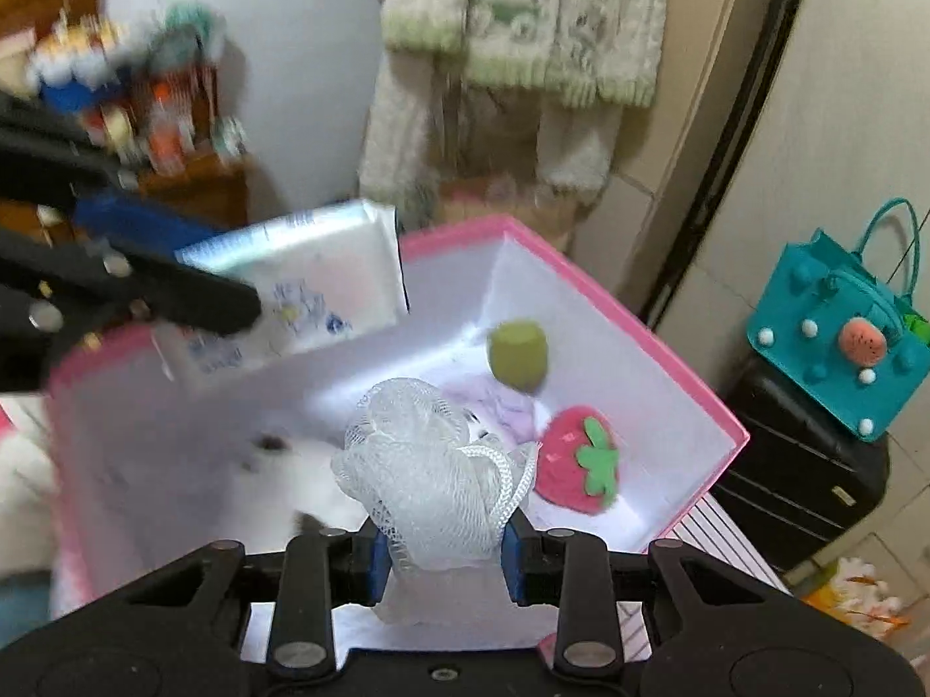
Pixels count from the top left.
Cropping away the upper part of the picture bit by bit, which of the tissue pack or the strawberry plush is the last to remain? The strawberry plush
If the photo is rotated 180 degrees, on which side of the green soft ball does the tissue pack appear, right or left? Right
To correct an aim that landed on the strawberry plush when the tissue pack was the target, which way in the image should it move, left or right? Left
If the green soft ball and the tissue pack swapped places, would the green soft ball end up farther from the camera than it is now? No
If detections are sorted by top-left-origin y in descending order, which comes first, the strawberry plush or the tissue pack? The strawberry plush
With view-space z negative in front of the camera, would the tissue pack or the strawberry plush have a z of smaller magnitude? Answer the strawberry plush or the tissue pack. The tissue pack
